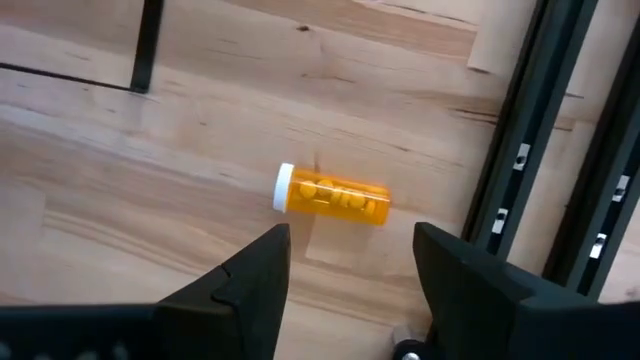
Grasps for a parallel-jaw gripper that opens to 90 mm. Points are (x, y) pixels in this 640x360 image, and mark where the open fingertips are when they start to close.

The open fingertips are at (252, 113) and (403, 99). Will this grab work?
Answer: No

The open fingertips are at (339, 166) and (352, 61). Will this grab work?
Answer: No

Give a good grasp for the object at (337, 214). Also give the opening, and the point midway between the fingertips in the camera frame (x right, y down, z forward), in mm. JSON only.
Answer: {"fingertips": [[324, 231], [344, 162]], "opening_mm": 43, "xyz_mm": [4, 10, 194]}

